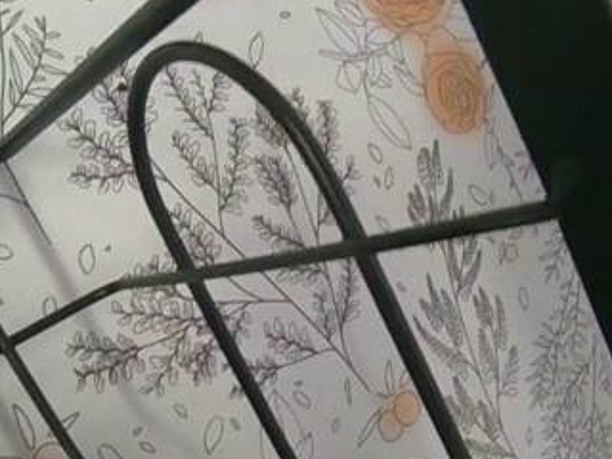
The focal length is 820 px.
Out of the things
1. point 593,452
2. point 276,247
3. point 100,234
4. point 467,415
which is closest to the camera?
point 100,234

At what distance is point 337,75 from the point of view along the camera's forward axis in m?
0.248

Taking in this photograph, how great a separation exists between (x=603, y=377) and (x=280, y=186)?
5.83 inches

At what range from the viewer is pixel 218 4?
0.230 m

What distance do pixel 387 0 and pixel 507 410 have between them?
13.8 centimetres

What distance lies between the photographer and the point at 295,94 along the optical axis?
0.239 metres

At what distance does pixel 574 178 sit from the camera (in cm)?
8.1

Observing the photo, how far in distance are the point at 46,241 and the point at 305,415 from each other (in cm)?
8.6

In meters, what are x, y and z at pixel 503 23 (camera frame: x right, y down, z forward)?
(0.018, -0.019, 0.078)

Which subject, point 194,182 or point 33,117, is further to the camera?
point 194,182

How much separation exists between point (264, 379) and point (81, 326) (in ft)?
0.175

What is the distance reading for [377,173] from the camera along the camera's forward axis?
0.826 feet

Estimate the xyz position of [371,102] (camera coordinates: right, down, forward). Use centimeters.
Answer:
(2.0, -3.8, 25.3)

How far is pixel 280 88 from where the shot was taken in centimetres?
23.7

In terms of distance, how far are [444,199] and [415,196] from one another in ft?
0.039

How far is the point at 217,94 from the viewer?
8.93 inches

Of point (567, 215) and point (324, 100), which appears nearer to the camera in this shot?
point (567, 215)

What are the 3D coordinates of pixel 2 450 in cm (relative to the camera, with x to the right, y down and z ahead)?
(-7.1, 5.2, 18.9)

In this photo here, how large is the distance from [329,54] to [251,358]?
0.092 m

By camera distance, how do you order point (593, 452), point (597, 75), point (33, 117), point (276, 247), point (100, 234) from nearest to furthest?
point (597, 75)
point (33, 117)
point (100, 234)
point (276, 247)
point (593, 452)

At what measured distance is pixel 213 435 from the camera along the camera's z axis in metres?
0.216

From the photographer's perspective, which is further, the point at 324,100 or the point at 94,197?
the point at 324,100

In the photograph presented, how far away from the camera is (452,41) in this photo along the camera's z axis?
27.2cm
